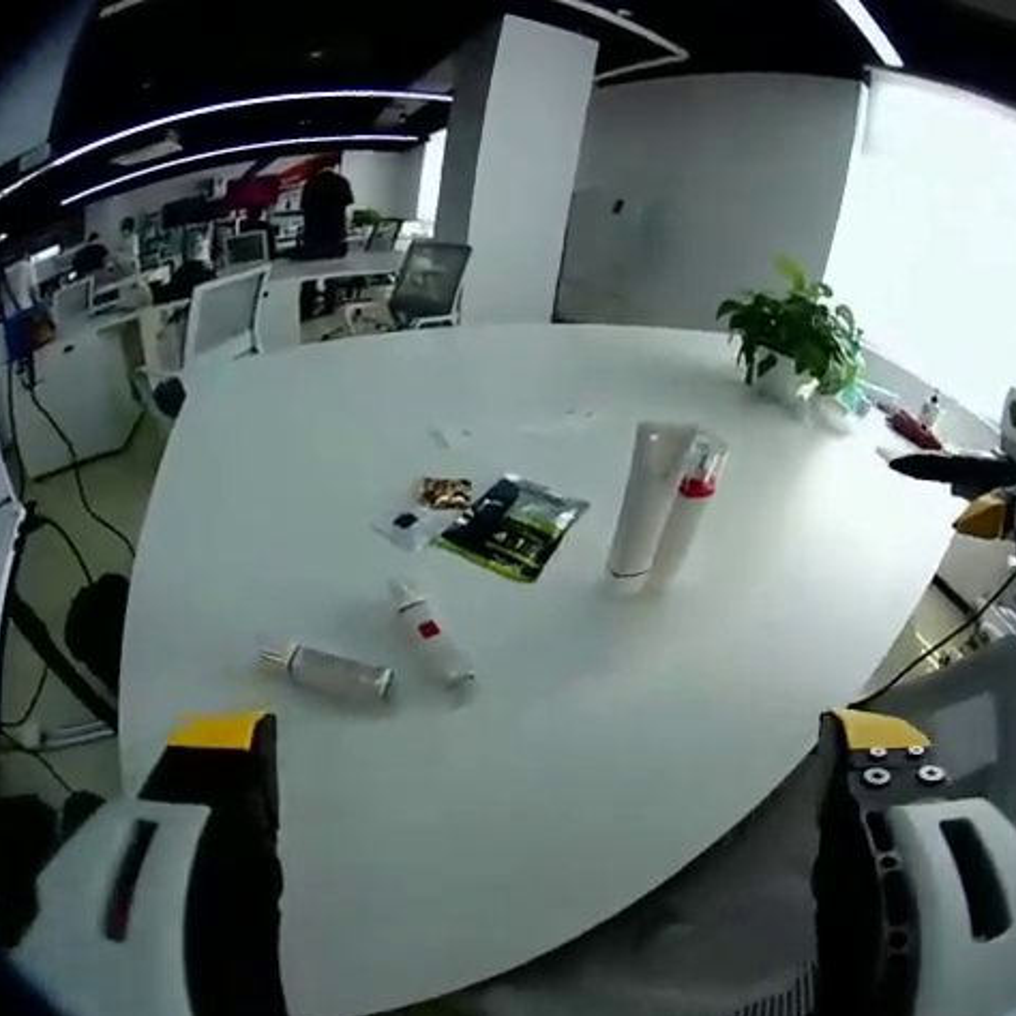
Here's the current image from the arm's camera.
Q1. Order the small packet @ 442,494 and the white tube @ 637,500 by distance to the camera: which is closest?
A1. the white tube

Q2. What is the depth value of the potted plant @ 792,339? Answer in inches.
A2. 36in

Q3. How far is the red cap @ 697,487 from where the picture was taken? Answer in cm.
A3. 39cm

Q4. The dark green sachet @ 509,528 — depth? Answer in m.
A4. 0.50m

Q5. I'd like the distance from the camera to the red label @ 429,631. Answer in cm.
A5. 35cm

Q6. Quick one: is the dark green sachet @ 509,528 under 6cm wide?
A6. no

